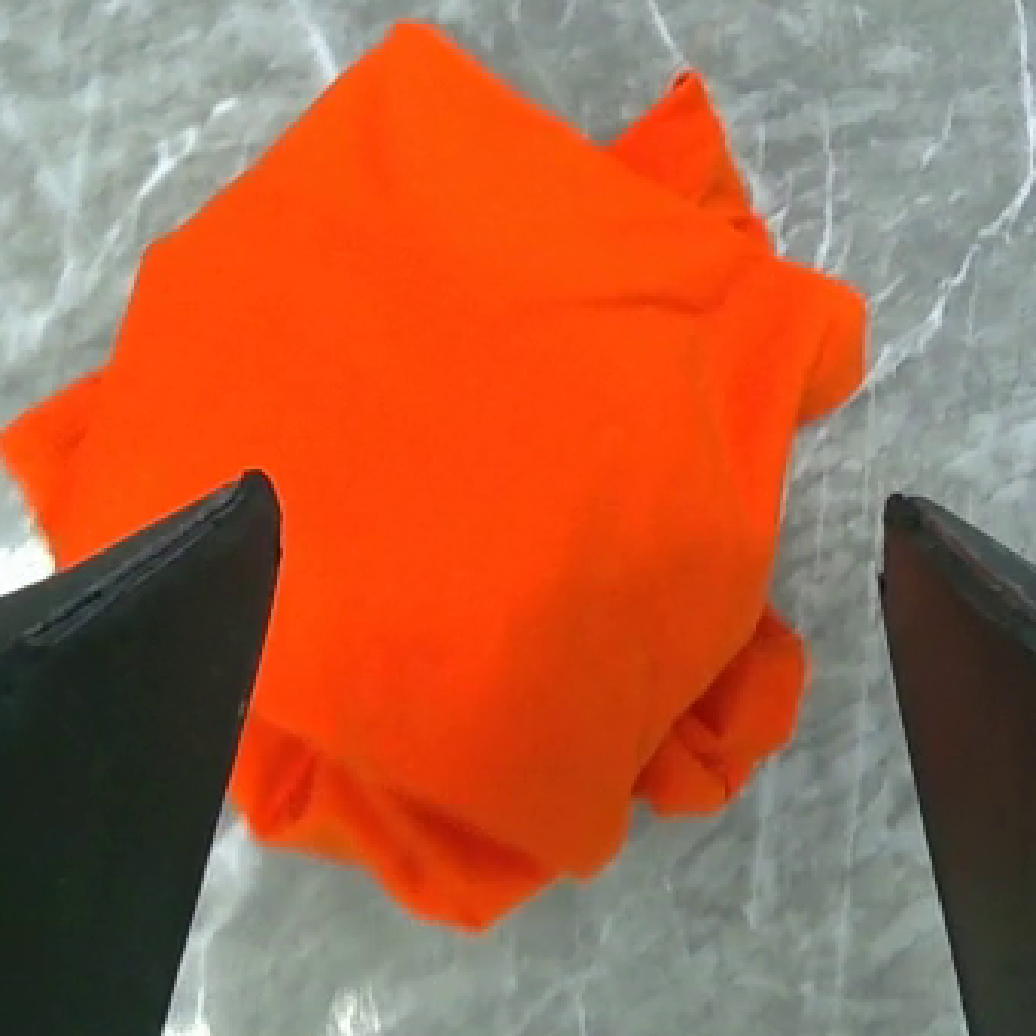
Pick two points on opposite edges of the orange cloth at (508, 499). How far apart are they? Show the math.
Actual size: about 21.6 cm
Edge pixels: (258, 163), (729, 796)
Size in pixels = sqrt((729 - 258)^2 + (796 - 163)^2) = 789 px
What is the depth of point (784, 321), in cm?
34.0
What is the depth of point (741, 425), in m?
0.322
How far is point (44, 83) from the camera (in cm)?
34.6
